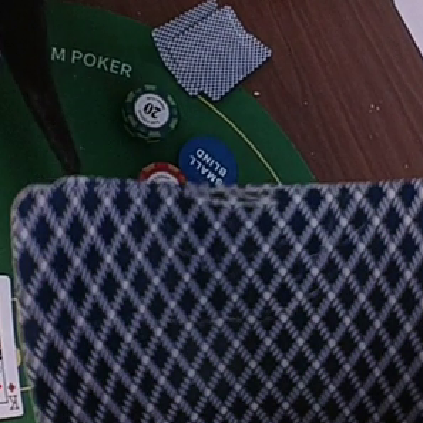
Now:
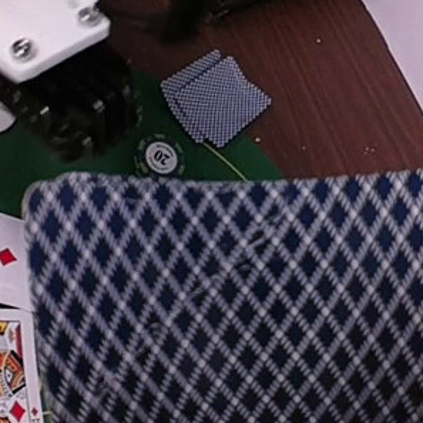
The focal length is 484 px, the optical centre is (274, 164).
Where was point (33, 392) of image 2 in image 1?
[10, 366]
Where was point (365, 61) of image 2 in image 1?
[370, 16]
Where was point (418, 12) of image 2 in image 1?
out of view
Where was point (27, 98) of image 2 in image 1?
moved
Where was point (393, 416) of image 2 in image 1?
on the gripper
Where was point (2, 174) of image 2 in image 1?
out of view
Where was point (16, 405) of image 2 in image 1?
out of view
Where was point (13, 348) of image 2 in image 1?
out of view
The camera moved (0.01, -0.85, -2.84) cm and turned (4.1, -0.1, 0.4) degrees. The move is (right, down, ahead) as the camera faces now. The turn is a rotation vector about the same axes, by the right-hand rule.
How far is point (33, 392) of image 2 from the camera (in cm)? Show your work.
In image 1: (10, 366)
Lens distortion: too large to triangulate
Depth by eye ≈ 25.5 cm
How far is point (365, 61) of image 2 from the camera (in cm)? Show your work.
In image 1: (370, 16)
Lens distortion: too large to triangulate
Depth by eye ≈ 59.8 cm
